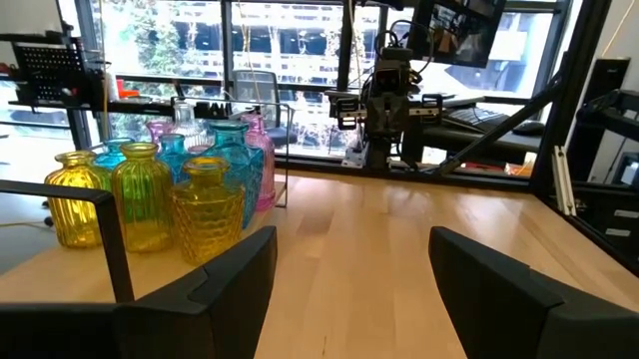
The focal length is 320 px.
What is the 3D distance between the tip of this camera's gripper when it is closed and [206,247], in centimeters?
26.9

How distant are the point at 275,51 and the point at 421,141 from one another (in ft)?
8.13

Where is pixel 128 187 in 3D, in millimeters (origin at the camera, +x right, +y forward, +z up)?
(-192, 317, -5)

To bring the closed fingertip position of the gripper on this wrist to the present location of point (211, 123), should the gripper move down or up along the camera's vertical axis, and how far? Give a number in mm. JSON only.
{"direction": "up", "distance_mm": 88}

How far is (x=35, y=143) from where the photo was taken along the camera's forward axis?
3279 millimetres

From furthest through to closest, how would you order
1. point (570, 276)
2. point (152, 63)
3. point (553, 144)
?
1. point (152, 63)
2. point (553, 144)
3. point (570, 276)

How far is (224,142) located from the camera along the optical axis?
0.37m

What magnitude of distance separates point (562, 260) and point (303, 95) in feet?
9.71

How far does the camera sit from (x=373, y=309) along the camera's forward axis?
1.130ft

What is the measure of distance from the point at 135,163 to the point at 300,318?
0.745 ft

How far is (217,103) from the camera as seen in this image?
199.8 cm

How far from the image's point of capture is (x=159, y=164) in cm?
33.7

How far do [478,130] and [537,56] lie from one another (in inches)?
100.31

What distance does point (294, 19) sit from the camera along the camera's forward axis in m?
3.01

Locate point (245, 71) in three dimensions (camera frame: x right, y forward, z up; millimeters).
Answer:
(-761, 3178, 1101)

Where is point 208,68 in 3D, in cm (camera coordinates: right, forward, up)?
(-113.0, 318.5, 113.5)

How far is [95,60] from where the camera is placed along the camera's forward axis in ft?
6.42

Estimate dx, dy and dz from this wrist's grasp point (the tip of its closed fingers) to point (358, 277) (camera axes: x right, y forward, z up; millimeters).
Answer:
(35, 286, -97)

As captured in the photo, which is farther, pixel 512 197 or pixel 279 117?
pixel 279 117

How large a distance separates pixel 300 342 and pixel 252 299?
248 mm

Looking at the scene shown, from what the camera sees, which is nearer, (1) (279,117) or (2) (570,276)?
(2) (570,276)

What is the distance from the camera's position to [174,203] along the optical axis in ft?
1.06

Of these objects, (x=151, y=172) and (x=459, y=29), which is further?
(x=459, y=29)

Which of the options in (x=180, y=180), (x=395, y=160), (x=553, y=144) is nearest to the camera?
(x=180, y=180)

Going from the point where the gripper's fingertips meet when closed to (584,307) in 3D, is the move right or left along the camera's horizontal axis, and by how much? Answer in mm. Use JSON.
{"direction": "right", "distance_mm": 37}

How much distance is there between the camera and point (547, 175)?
685 millimetres

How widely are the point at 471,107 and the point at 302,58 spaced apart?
2.21 m
